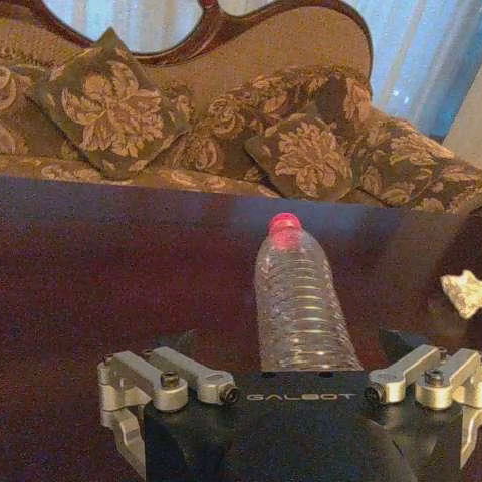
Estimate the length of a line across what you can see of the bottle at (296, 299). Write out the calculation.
True span ≈ 5.7 cm
Endpoints: (257, 312), (333, 287)
Span in the image = sqrt((333 - 257)^2 + (312 - 287)^2) = 80 px
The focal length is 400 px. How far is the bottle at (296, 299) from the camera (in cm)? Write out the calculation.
Distance from the camera = focal length * true span / span in the image = 400 * 5.7 / 80 = 28.5 cm
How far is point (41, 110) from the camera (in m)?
1.17
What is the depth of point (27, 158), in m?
1.21
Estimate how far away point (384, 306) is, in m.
0.39
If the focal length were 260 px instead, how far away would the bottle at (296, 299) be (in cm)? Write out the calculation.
Distance from the camera = focal length * true span / span in the image = 260 * 5.7 / 80 = 18.5 cm
